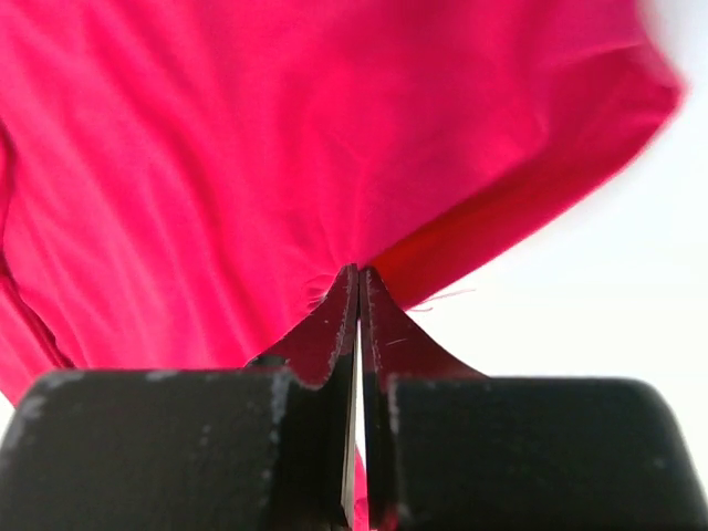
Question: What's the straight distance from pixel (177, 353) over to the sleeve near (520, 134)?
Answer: 20.7 cm.

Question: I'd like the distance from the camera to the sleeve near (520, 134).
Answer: 15.3 cm.

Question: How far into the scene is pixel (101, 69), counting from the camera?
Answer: 18.9 cm.

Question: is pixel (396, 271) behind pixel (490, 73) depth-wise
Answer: Yes.

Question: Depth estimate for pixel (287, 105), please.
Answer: 17.2 cm.

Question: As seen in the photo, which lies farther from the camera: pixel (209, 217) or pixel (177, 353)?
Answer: Pixel (177, 353).

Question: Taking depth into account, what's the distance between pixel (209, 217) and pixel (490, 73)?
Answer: 13.4 cm.

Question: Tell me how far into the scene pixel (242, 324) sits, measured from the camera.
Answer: 21.4 cm.

